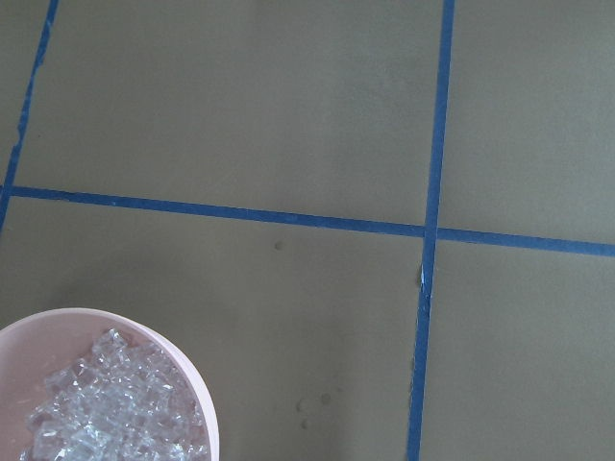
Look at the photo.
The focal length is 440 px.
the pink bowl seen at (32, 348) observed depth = 13.2in
